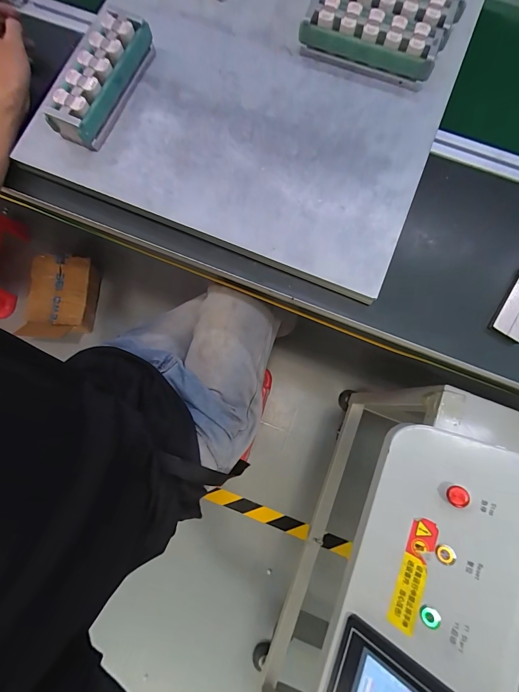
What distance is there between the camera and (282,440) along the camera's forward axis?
111.1 cm

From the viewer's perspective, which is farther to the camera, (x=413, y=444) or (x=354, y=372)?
(x=354, y=372)

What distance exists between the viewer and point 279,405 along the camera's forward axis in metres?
1.135

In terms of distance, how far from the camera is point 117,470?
1.188 feet

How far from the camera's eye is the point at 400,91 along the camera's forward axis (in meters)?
0.473

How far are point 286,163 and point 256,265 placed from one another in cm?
15.3

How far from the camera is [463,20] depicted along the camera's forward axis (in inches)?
18.90

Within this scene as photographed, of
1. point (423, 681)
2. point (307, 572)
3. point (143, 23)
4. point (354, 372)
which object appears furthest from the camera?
point (354, 372)

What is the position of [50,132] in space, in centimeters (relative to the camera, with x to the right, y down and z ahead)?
(-29.8, -30.5, 44.9)

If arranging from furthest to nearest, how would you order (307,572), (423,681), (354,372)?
(354,372), (307,572), (423,681)

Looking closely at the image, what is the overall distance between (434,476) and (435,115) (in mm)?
527

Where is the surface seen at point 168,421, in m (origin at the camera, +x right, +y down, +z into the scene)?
(-0.135, 0.113, 0.468)

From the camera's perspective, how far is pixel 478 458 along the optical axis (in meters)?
0.386

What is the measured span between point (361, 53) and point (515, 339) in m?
0.470

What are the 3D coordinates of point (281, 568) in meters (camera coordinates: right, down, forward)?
(0.074, 0.731, 1.025)

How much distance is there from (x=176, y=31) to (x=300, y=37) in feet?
0.664

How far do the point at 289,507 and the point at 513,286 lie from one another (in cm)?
92.1

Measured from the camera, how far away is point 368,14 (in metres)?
0.452

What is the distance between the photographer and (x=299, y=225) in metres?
0.435

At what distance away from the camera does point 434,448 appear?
1.371 feet

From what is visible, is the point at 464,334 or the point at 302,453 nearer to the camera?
the point at 464,334

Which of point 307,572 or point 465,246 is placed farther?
point 307,572

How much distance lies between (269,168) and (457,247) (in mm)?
303
